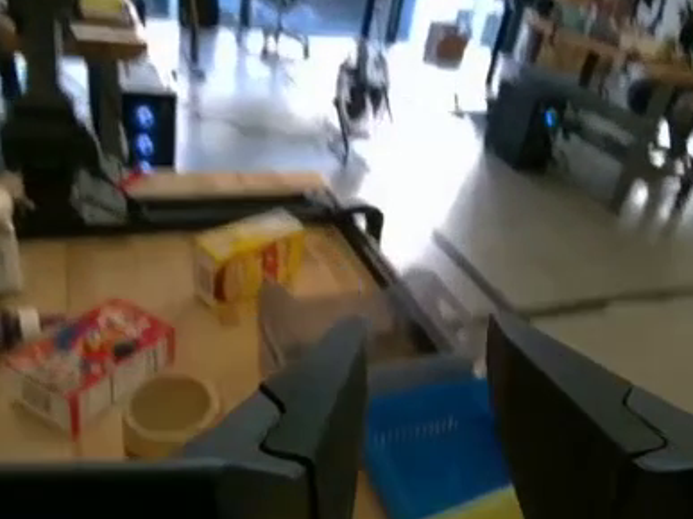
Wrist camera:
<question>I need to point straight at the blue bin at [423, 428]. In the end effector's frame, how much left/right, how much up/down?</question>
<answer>Right 1.0 in / down 11.0 in.</answer>
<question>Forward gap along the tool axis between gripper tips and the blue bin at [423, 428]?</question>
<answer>13.2 in.</answer>
